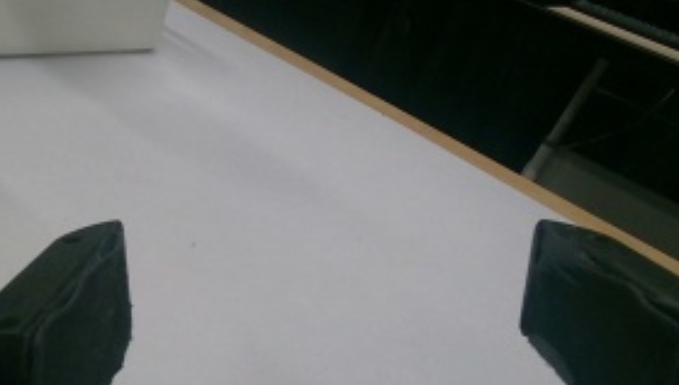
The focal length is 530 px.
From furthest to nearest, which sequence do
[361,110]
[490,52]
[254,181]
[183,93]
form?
[490,52], [361,110], [183,93], [254,181]

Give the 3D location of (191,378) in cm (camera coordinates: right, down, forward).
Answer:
(-5.5, 6.9, 18.8)

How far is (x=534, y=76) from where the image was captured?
171.1 cm

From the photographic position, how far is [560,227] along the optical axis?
0.095 meters

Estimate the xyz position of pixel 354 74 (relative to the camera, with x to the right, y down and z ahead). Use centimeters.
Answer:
(3.9, -36.5, 167.9)

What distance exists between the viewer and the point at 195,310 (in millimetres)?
217

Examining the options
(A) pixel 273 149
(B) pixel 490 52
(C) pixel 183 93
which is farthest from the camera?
(B) pixel 490 52

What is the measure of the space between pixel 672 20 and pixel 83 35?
1536 millimetres

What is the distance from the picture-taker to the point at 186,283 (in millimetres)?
228

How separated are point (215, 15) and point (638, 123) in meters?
1.441

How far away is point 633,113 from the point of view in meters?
1.652

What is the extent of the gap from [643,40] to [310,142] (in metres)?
1.092

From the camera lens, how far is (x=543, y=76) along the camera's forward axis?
1695 millimetres

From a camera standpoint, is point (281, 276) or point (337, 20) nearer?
point (281, 276)

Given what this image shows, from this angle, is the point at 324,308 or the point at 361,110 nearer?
the point at 324,308

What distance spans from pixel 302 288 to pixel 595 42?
0.995 m

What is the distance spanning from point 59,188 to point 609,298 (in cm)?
24.7

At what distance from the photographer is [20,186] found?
0.794 ft

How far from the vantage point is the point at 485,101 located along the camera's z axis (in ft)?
5.886

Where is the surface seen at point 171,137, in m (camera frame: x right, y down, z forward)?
(-0.109, -0.035, 0.333)

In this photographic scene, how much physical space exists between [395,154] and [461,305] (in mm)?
171

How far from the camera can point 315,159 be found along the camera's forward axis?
37.7 cm

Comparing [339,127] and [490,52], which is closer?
[339,127]
